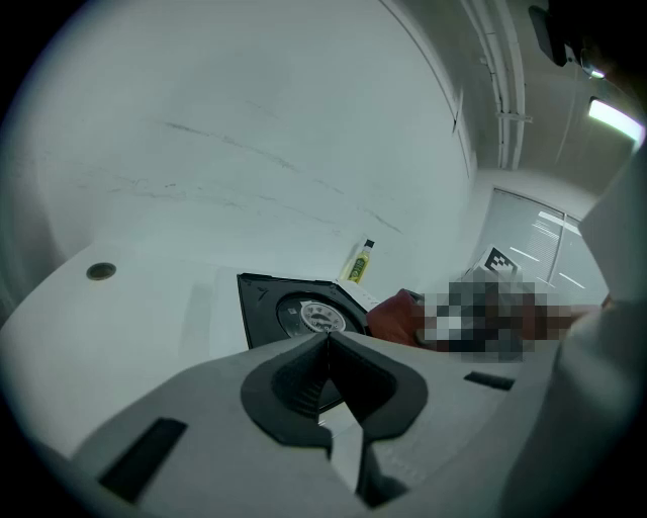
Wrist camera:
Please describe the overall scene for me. This is a wide-angle view over a white surface beside a scuffed white wall, with the gripper's dark jaws in the foreground. A black square item with a round part sits beyond the jaws, near a small yellow container with a dark cap. On the right there is a pixelated area, with windows or glass panels and a lit ceiling behind it.
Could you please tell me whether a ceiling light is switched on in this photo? Yes, a bright ceiling light is on at the upper right.
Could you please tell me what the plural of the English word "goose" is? The plural of "goose" is "geese".
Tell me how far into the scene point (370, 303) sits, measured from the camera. About 31.6 centimeters
